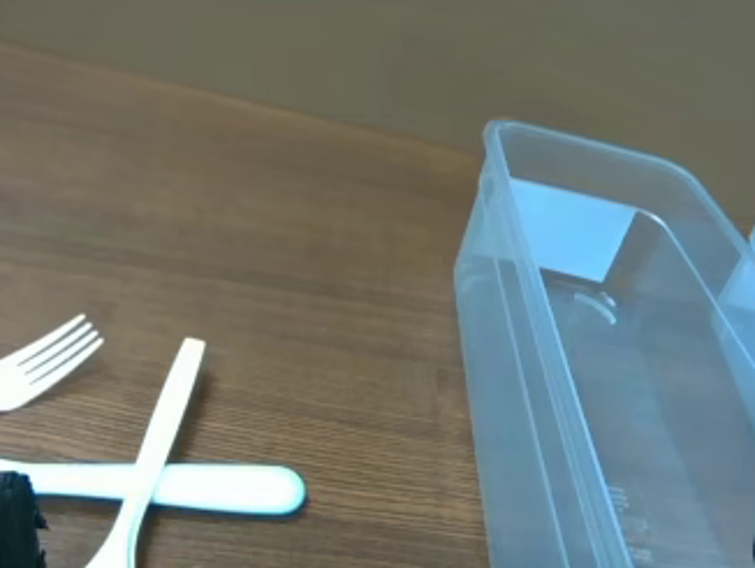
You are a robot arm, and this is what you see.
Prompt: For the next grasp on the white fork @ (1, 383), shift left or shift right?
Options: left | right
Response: left

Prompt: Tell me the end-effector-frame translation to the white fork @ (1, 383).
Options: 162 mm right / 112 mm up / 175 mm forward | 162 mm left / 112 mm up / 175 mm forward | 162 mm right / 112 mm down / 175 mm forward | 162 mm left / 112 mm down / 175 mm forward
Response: 162 mm left / 112 mm down / 175 mm forward

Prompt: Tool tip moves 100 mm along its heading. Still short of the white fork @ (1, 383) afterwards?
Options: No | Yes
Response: Yes

